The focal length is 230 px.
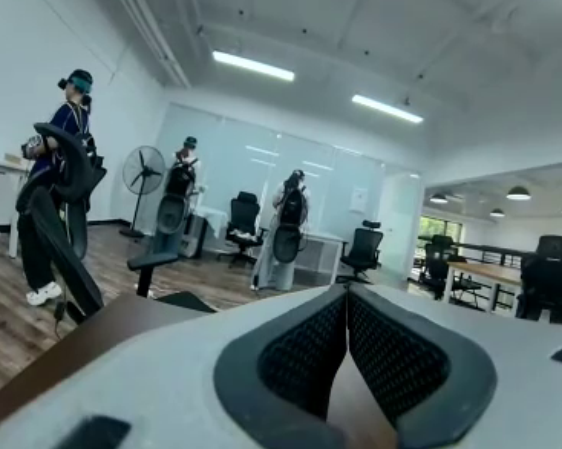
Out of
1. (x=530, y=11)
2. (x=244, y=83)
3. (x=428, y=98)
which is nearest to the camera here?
(x=530, y=11)

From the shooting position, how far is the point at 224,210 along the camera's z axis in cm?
401.4

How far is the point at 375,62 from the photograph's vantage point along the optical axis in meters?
2.871

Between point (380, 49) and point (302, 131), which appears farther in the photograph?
point (302, 131)

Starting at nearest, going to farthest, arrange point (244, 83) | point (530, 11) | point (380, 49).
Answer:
point (530, 11) < point (380, 49) < point (244, 83)

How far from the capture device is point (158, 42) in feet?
8.239

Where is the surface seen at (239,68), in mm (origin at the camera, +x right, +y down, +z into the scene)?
(-921, -2883, 3829)

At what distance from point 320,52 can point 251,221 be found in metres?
2.865

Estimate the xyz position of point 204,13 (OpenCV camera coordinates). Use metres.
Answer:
(-1.411, -3.149, 2.728)

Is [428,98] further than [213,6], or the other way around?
[428,98]

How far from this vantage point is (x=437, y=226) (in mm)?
5144

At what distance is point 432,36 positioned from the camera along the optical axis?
1.985m

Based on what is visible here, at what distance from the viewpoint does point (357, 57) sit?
2.852 meters

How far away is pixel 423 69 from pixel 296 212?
3011 millimetres

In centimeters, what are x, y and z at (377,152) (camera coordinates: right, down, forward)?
(183.2, -135.6, 402.4)

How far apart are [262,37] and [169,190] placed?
100.50 inches

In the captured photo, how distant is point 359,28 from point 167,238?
3.782m

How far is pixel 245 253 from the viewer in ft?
12.725

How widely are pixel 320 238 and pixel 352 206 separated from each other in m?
1.300

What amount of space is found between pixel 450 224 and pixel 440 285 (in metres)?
3.465

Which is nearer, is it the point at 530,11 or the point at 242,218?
the point at 530,11

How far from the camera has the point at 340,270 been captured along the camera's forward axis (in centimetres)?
390.8

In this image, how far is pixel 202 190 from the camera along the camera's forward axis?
11.862 ft
